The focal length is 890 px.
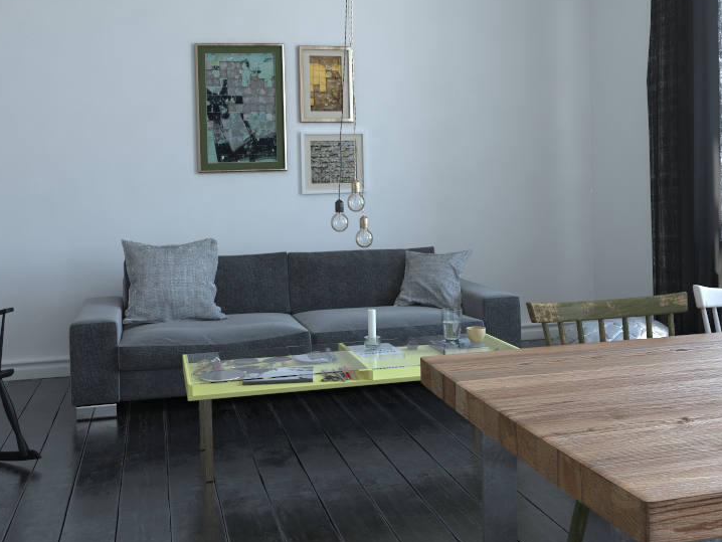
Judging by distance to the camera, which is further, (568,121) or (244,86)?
(568,121)

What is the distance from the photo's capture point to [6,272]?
5.43 metres

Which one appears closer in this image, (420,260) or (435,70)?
(420,260)

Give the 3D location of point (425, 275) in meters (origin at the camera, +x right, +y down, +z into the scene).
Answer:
(0.39, 0.02, 5.33)

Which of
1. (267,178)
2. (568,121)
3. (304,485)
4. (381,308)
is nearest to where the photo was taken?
(304,485)

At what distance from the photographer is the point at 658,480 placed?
1220mm

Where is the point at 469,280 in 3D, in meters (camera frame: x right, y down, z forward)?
(0.75, 0.06, 6.09)

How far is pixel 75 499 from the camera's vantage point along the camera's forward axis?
3387mm

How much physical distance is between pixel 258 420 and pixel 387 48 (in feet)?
8.90

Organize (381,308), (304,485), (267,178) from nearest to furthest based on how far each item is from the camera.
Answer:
(304,485) → (381,308) → (267,178)

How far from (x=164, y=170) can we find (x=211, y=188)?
31cm

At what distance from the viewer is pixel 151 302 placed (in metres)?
4.93

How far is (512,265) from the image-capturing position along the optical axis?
616 centimetres

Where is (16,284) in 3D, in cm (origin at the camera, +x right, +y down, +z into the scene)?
(-205, 7, 545)

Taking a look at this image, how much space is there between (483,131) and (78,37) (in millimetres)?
2661

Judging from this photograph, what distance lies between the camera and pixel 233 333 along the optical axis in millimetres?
4686

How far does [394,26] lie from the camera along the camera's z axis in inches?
229

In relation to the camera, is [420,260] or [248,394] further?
[420,260]

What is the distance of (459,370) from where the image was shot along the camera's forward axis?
6.47ft

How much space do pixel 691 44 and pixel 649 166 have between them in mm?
958

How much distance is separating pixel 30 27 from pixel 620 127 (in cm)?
377

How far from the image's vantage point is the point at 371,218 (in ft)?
19.4

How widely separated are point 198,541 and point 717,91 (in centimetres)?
339
